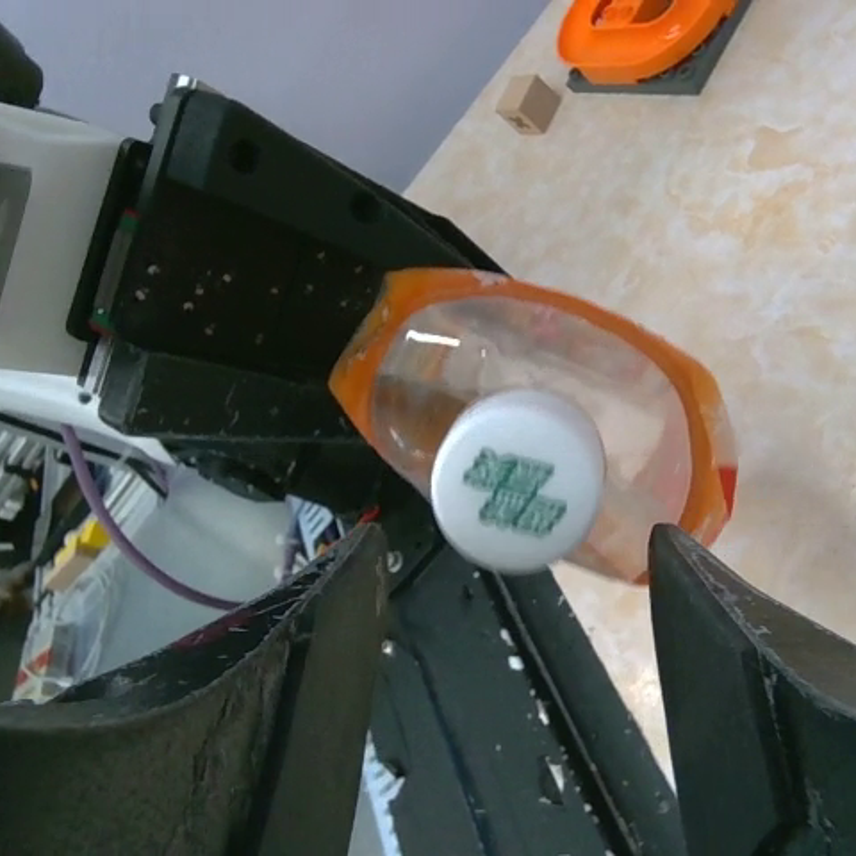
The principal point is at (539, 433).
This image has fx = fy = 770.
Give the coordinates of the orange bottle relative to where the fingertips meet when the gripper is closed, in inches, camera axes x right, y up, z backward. [0.2, 0.9, 0.3]
